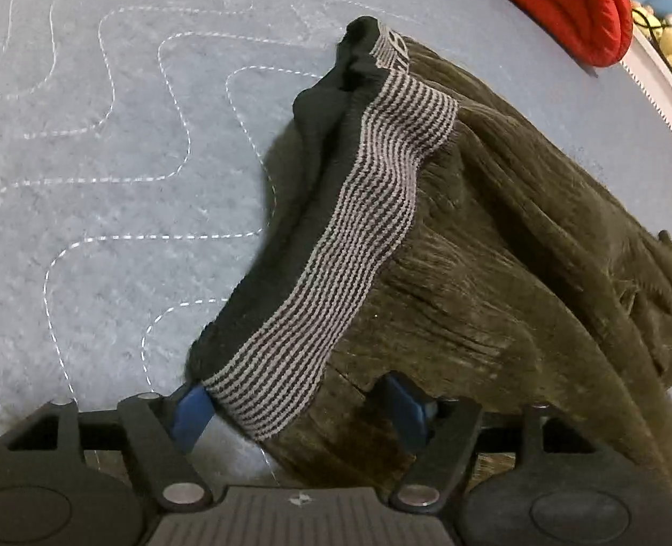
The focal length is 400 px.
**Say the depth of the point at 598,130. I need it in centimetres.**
Around 50 centimetres.

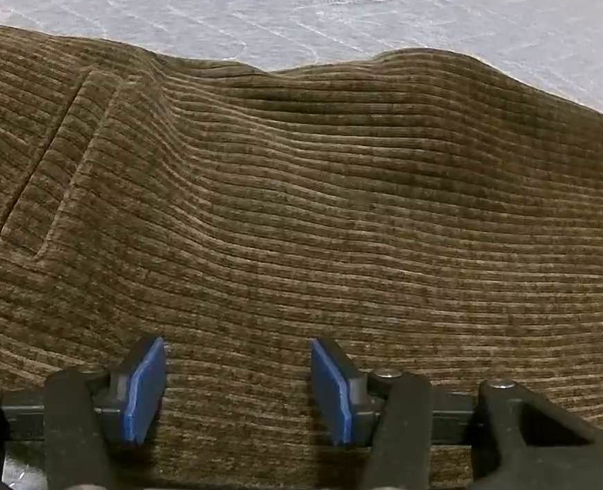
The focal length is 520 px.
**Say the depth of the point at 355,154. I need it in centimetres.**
Around 25 centimetres.

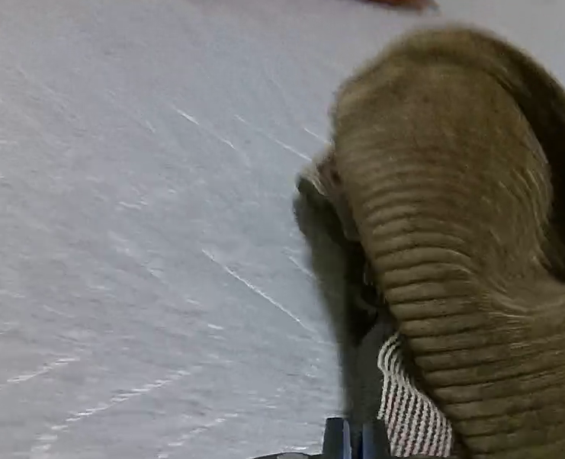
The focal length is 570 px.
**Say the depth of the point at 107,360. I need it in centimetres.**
Around 27 centimetres.

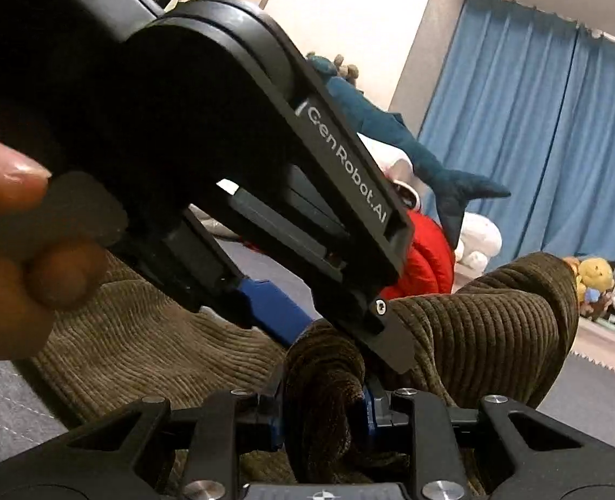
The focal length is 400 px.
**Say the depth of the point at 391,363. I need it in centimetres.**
Around 14 centimetres.

